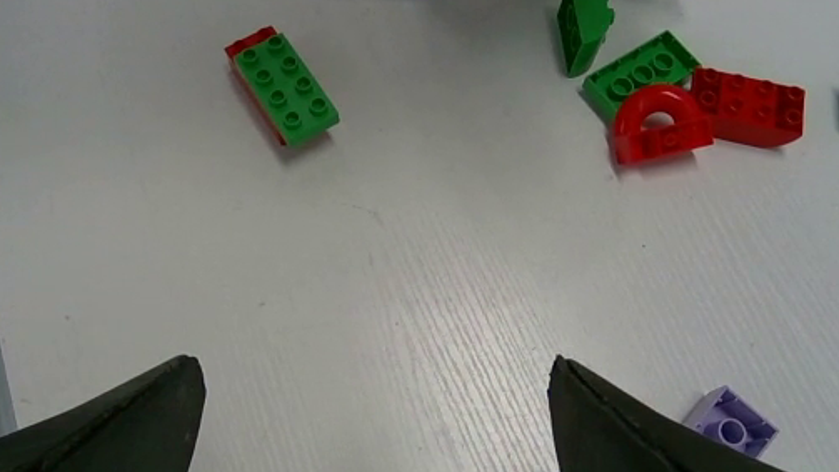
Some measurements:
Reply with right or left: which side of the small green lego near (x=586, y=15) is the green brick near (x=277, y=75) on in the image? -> left
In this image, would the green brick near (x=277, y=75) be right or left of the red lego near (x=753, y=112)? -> left
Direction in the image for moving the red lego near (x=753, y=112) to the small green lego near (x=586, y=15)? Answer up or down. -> up
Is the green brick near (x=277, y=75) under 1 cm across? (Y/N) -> N
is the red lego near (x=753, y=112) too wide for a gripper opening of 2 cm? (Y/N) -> Y
